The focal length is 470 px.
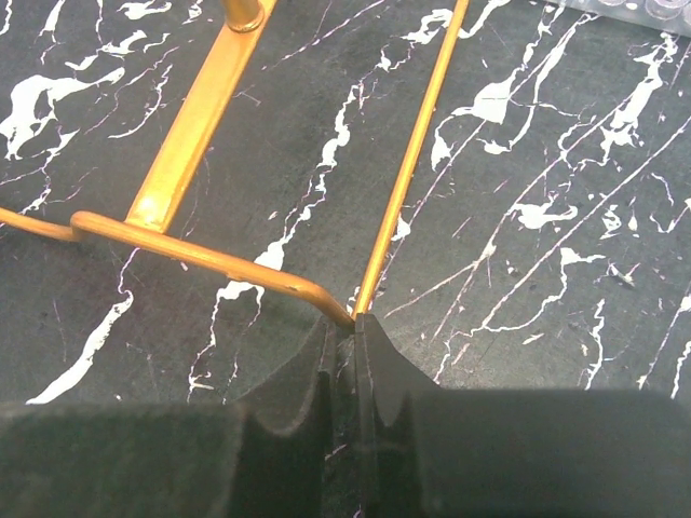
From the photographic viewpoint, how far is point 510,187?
168mm

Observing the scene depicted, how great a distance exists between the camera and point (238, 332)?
0.161m

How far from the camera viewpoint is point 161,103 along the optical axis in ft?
0.631

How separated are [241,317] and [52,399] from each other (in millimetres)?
70

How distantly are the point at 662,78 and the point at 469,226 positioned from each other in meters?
0.098

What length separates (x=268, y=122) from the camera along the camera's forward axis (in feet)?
0.608

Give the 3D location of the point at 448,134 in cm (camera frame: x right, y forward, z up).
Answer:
(3.9, 17.7, 4.7)

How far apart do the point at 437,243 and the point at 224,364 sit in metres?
0.084

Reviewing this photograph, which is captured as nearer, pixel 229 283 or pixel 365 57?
pixel 229 283

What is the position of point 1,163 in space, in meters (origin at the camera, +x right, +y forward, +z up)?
(-0.139, 0.190, 0.039)

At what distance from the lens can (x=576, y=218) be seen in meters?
0.163

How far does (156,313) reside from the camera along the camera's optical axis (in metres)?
0.165

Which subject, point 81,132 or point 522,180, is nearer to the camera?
point 522,180

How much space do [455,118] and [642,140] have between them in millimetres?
69

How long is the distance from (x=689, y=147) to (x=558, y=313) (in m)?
0.081

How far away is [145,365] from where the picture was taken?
160 mm

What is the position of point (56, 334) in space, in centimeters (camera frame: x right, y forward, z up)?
(-10.2, 16.6, -2.7)

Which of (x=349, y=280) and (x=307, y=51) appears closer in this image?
(x=349, y=280)

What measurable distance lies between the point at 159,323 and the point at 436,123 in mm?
125

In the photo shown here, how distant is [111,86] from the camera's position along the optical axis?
197 mm

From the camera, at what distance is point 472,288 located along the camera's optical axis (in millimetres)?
158
